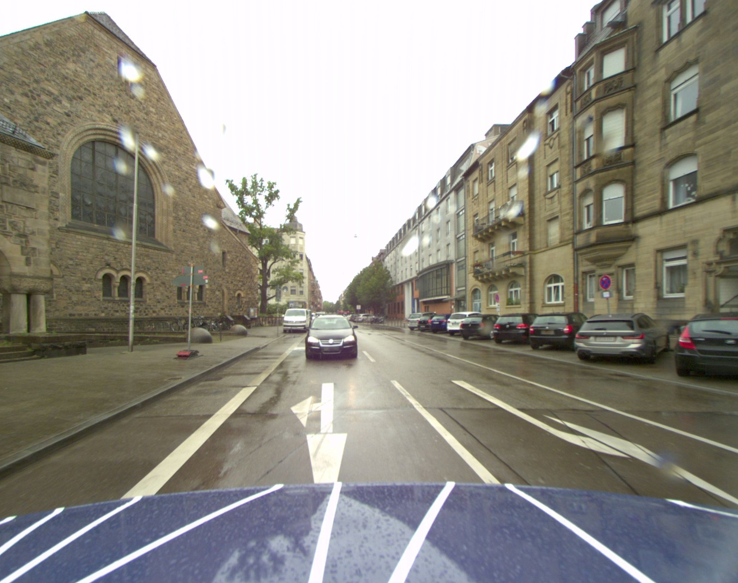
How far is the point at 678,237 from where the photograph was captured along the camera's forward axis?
15154 mm

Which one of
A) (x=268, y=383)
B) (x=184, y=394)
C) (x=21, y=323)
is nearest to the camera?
(x=184, y=394)

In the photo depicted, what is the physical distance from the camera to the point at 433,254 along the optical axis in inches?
1884

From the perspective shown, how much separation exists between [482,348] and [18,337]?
1769cm

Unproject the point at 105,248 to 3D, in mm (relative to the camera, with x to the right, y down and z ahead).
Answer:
(-15612, -2516, 18512)

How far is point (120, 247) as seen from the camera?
764 inches

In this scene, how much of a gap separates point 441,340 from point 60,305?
2117cm

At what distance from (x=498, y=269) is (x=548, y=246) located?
13.2 feet

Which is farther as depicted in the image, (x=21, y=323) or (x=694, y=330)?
(x=21, y=323)

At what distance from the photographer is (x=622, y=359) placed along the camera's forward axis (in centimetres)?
1000

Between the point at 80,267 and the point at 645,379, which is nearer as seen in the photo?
the point at 645,379

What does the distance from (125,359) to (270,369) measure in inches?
198

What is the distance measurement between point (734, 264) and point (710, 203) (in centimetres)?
246

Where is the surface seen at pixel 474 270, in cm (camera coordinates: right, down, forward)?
(922, -182, 3109)

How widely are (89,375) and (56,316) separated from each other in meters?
12.6

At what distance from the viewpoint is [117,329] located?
1871cm

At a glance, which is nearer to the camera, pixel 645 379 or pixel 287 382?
pixel 287 382

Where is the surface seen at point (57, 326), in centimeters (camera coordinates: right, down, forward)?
(-1622, 178, 1575)

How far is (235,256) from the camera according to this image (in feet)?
101

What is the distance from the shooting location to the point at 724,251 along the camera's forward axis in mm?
13751

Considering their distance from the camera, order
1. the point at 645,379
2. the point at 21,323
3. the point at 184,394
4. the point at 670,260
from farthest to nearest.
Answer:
the point at 670,260
the point at 21,323
the point at 645,379
the point at 184,394

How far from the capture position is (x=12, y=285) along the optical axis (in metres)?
9.26

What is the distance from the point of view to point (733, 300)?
14.1 meters
